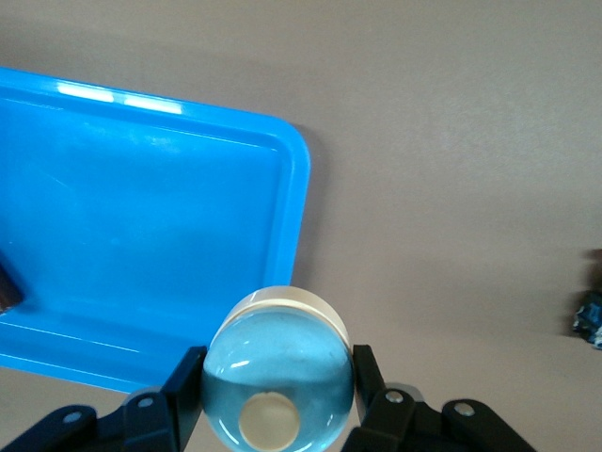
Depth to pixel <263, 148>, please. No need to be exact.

30 centimeters

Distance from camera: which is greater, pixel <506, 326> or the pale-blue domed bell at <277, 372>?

pixel <506, 326>

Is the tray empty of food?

Yes, no food is visible.

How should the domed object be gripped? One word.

Gently

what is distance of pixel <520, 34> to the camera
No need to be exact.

27 centimeters

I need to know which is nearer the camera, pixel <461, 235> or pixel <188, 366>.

pixel <188, 366>

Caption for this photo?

Gripper at work beside a tray

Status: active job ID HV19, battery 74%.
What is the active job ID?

The active job ID is HV19.

